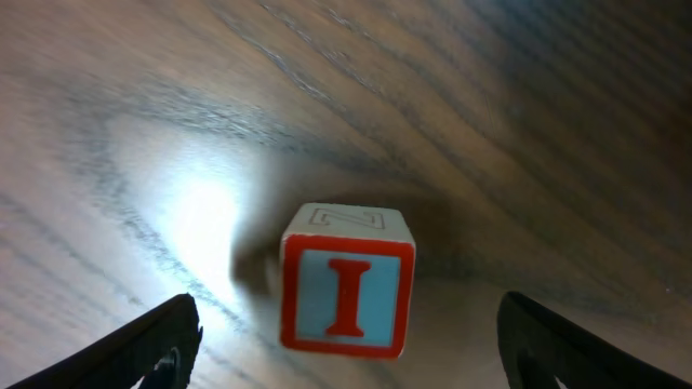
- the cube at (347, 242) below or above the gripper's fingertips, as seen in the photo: above
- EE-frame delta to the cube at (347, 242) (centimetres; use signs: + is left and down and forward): (0, -3, 0)
